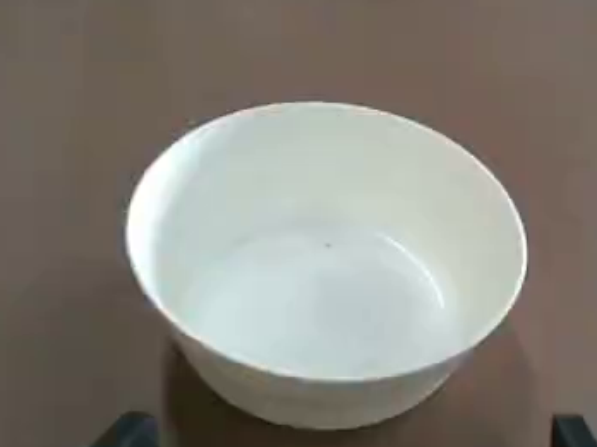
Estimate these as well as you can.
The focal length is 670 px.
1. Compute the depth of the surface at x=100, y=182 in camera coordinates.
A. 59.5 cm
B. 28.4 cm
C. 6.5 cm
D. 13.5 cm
B
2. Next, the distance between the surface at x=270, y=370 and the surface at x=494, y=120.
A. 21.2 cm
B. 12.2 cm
A
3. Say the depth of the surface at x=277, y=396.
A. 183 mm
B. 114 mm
A
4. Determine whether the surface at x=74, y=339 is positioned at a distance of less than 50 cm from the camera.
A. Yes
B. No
A
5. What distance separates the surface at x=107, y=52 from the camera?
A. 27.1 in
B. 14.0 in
B
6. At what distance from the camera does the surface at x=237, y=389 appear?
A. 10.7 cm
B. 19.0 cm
B
